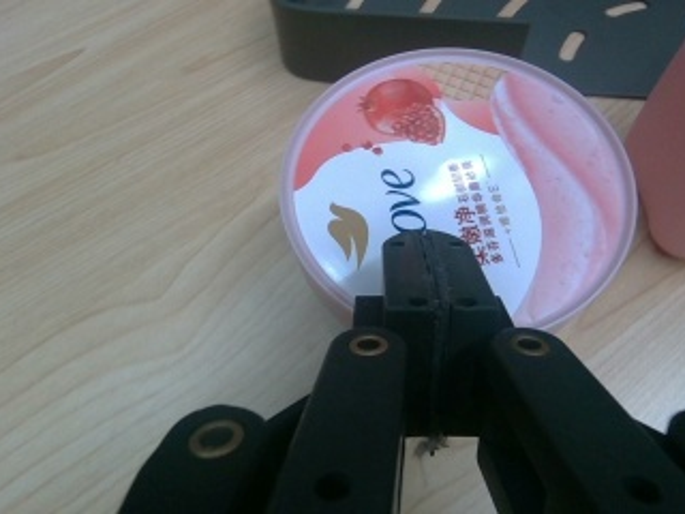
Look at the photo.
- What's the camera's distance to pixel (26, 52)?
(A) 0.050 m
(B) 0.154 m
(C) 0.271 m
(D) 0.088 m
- (C)
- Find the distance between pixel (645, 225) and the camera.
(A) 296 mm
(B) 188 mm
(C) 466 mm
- (B)
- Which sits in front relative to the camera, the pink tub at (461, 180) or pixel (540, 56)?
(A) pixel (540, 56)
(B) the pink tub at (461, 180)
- (B)
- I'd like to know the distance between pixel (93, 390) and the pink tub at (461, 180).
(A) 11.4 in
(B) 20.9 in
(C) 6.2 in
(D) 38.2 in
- (C)
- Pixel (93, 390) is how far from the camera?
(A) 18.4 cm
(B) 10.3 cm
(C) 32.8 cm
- (A)
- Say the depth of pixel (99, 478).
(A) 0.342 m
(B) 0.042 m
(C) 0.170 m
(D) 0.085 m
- (C)
